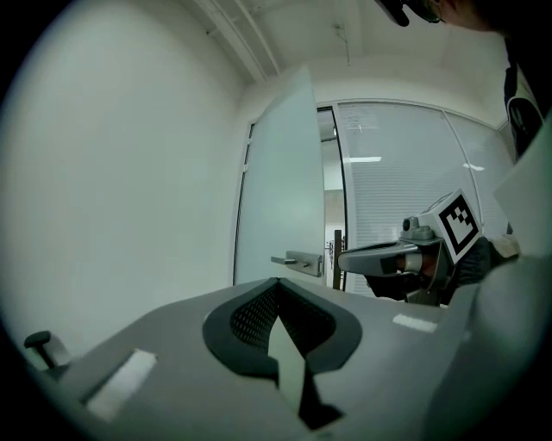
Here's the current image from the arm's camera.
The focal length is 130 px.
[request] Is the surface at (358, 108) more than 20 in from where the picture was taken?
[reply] Yes
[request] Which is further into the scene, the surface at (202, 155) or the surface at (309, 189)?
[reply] The surface at (202, 155)
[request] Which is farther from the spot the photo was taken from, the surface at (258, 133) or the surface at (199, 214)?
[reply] The surface at (258, 133)
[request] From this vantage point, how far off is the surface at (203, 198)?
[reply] 38.5 in
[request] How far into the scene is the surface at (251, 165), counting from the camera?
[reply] 42.7 in
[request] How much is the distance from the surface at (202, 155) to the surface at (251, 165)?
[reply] 17.0 in
